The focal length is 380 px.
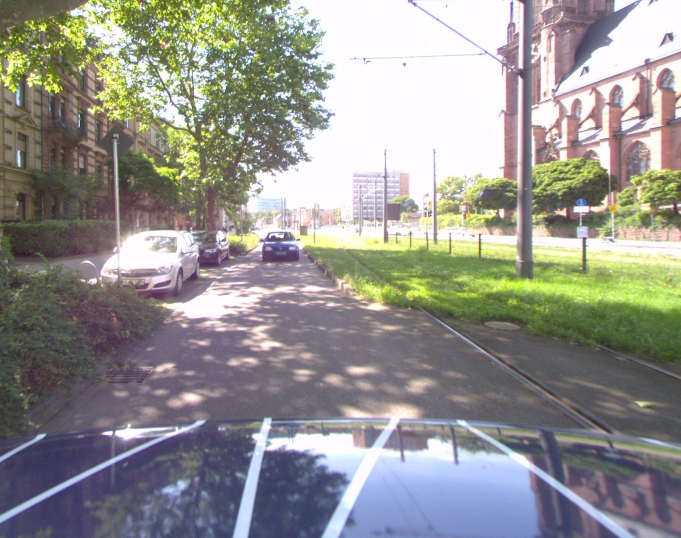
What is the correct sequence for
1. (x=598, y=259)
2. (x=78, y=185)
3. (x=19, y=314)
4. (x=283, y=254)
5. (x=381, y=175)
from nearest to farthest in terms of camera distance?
(x=19, y=314) → (x=283, y=254) → (x=598, y=259) → (x=78, y=185) → (x=381, y=175)

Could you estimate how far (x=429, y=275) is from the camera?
12535mm

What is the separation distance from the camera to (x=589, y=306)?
803 cm

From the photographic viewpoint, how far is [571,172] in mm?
41812

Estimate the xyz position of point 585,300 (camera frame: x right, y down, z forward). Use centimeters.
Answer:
(469, 55, 876)

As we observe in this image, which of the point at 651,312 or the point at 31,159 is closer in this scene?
the point at 651,312

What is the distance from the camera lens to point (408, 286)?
397 inches

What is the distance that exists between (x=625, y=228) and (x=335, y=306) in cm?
3771

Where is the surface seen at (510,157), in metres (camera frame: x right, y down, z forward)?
(28.35, -19.69, 71.19)

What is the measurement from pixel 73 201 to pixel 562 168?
150 feet

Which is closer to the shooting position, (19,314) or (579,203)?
(19,314)

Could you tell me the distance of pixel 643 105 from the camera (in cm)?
5203

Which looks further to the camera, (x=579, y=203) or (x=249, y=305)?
(x=579, y=203)

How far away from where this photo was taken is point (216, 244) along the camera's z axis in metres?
15.4

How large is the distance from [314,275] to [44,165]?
21637mm

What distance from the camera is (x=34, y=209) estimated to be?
20770 mm

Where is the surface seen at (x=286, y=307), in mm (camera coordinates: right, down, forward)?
(-1205, 793, 7851)

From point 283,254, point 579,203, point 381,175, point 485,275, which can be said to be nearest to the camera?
point 485,275

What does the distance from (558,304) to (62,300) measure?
8.27m

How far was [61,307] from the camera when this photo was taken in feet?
13.5

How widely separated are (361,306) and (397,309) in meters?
0.79

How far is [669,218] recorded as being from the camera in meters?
34.0

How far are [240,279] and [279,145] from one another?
9.52 meters
